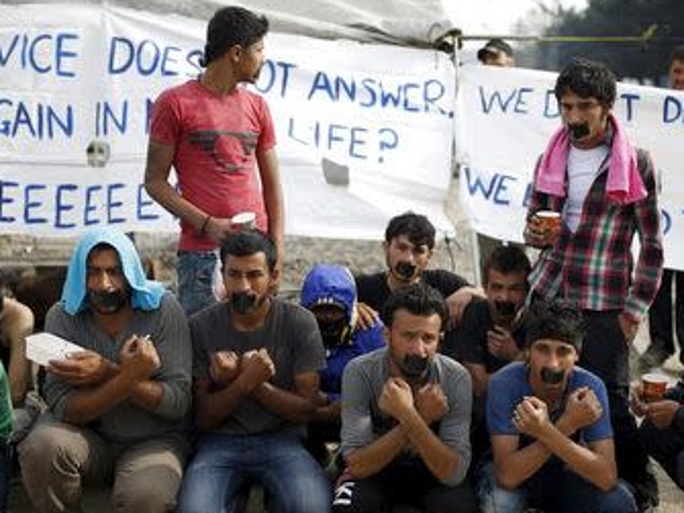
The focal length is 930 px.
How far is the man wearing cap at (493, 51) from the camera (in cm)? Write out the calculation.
Edges: (477, 52), (513, 52)
Physical size ≈ 26.4 cm
Size in pixels = 513 - 477 = 36 px
Depth = focal length · physical size / size in pixels = 930 · 26.4 / 36 = 682.0 cm
